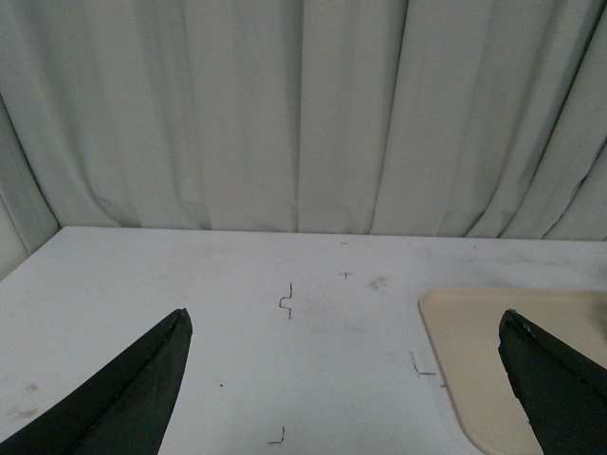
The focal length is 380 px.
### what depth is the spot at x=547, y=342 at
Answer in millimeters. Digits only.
85

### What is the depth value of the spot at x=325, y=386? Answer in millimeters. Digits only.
373

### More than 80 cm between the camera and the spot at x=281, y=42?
no

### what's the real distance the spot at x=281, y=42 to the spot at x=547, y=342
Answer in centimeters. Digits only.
44.2

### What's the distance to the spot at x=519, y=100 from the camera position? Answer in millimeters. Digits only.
478

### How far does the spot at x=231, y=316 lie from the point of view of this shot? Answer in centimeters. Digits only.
45.4

